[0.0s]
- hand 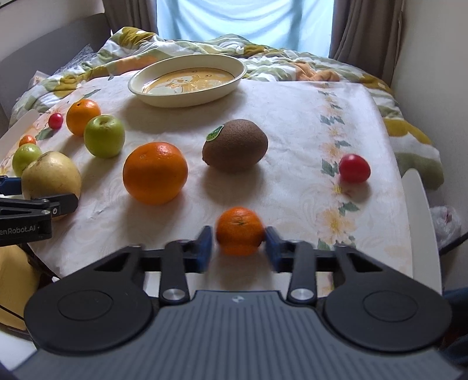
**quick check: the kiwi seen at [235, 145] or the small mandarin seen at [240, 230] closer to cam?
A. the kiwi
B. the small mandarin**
B

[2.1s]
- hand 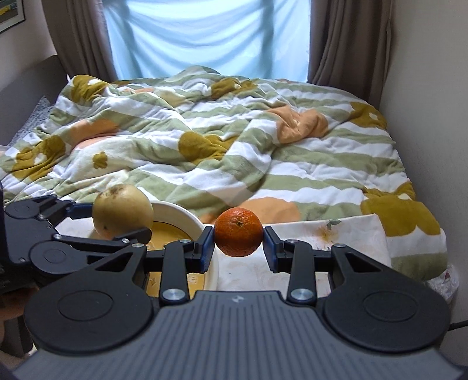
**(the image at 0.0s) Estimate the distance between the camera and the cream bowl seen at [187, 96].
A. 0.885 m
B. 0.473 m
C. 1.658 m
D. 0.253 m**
D

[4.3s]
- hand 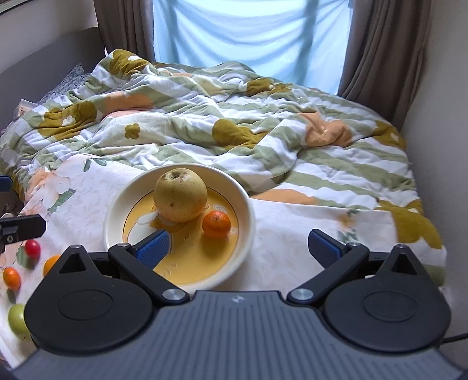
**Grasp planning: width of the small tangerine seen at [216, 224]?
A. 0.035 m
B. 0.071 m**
A

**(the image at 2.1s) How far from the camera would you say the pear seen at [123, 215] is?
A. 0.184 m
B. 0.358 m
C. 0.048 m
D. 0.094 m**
A

